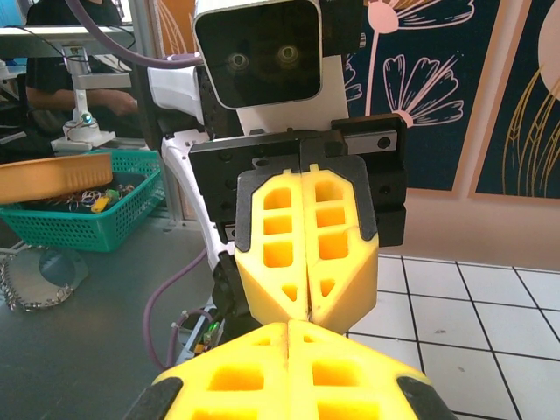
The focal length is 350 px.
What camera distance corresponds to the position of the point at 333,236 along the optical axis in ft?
0.400

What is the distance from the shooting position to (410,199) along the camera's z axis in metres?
0.690

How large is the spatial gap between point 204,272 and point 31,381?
289 millimetres

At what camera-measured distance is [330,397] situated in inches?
2.27

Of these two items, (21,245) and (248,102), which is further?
(21,245)

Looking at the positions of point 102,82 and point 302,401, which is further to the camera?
point 102,82

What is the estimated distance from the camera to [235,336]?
46.6 cm

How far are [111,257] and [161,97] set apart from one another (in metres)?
0.389

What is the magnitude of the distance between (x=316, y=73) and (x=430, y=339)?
1.573 ft

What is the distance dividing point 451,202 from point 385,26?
0.347 m

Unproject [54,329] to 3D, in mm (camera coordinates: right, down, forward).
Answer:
(-344, 177, 523)

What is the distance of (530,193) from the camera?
2.104ft

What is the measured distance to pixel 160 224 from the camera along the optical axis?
0.787m

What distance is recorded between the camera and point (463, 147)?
2.057 feet

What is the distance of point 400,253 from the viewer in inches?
26.89

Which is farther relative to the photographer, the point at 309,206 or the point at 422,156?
the point at 422,156

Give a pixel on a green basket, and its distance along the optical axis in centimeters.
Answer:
[79,210], 64.5 centimeters

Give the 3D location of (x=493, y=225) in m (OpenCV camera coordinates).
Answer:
(0.422, 0.023, 0.678)

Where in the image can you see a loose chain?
(7, 290)
